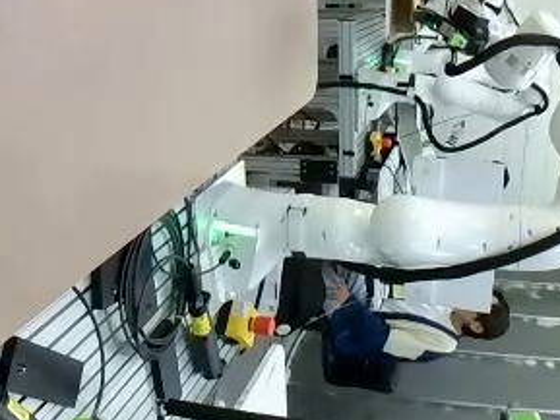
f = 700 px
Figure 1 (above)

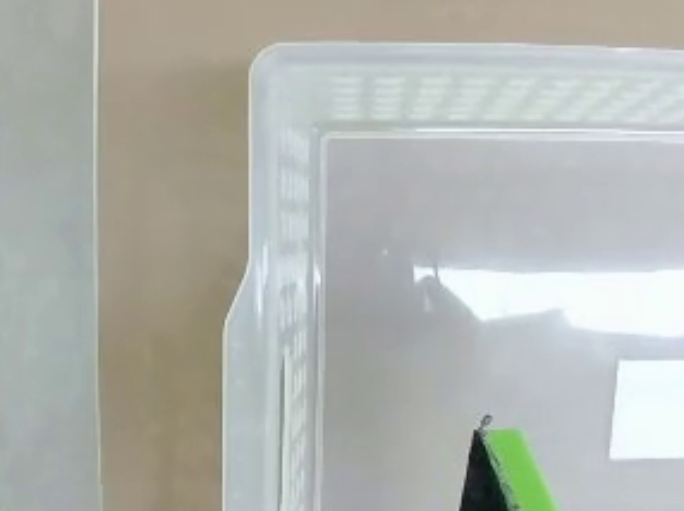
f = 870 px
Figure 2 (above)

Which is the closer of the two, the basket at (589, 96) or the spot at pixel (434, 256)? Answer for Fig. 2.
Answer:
The basket at (589, 96).
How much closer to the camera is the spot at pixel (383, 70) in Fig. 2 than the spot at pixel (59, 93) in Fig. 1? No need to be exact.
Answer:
0.3 meters.
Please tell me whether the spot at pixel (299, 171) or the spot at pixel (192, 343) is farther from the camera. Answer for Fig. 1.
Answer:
The spot at pixel (299, 171).
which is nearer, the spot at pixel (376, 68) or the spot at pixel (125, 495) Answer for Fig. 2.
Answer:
The spot at pixel (376, 68).
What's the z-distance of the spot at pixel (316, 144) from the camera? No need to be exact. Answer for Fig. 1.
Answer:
2.9 meters.
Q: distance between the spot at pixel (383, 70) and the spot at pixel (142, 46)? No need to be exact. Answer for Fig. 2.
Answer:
0.1 meters.
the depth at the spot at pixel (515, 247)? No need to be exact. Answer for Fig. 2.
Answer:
0.3 meters.
